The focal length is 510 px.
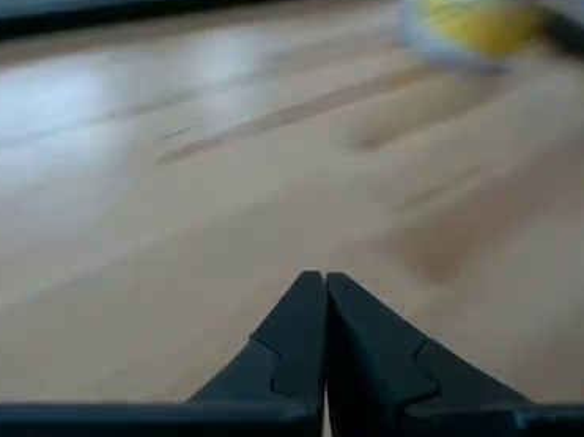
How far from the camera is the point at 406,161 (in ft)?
1.02

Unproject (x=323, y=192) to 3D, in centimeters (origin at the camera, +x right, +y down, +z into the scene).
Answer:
(1.7, -1.4, 27.4)

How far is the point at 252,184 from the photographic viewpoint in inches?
10.48

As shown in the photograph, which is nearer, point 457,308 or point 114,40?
point 457,308

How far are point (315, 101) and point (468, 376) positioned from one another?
0.29m

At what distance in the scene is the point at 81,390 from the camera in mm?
174

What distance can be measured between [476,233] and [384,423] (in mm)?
234

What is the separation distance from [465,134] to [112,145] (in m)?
0.23

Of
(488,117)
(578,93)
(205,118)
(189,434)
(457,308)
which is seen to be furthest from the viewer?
(578,93)

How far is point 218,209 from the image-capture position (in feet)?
0.81

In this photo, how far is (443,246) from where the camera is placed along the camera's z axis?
0.27 metres

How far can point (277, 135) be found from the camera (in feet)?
0.98

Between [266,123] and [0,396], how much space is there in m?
0.20

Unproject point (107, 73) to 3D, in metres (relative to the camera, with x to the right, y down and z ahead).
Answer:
(-0.112, -0.089, 0.306)

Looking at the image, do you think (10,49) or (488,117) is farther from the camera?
(488,117)

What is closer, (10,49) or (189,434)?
(189,434)

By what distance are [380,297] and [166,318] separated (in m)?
0.10

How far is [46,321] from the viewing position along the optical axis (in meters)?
0.19

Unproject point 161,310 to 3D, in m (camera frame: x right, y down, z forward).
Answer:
(-0.052, 0.037, 0.203)

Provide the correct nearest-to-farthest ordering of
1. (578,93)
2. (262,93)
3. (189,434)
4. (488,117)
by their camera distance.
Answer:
(189,434)
(262,93)
(488,117)
(578,93)

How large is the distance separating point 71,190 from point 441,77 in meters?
0.29

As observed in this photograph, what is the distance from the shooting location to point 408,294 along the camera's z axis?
23.8 cm

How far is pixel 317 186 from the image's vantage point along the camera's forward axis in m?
0.28
